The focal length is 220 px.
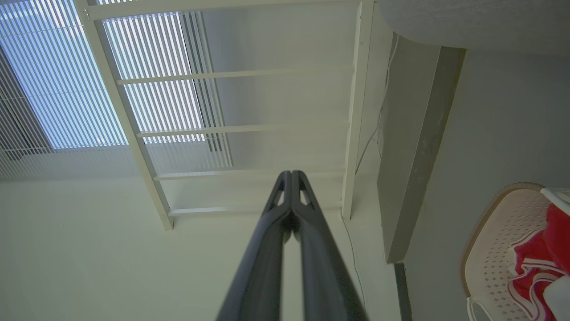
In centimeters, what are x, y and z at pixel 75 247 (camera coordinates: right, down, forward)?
(-103.7, 43.2, 103.4)

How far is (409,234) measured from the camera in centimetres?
86.6

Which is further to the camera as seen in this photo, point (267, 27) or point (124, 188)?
point (124, 188)

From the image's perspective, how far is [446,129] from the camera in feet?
2.103

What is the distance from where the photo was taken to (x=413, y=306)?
0.881 metres

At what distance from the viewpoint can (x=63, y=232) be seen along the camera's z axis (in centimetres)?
106.7

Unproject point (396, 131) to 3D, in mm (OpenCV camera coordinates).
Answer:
(418, -107, 810)

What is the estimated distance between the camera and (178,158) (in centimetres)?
107.8

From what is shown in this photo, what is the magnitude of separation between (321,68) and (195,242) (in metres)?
0.927

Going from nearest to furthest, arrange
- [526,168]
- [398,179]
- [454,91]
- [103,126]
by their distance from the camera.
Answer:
[526,168], [454,91], [398,179], [103,126]

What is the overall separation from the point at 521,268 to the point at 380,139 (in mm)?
688

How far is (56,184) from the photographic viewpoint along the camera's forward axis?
3.848 ft

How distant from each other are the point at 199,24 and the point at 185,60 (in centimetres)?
13.6

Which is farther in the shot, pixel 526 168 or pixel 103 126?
pixel 103 126

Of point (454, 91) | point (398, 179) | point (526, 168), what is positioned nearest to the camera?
point (526, 168)

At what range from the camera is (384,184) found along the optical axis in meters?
0.940

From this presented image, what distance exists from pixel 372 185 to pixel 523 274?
2.207 ft

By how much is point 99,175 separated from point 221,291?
95.6 cm

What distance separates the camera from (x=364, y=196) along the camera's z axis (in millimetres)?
1028

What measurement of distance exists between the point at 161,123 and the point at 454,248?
1.132 meters

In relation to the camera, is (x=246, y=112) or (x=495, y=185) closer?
(x=495, y=185)

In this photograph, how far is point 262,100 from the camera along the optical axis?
0.998 meters

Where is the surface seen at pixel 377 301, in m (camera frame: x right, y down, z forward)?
(0.391, 0.596, 0.906)
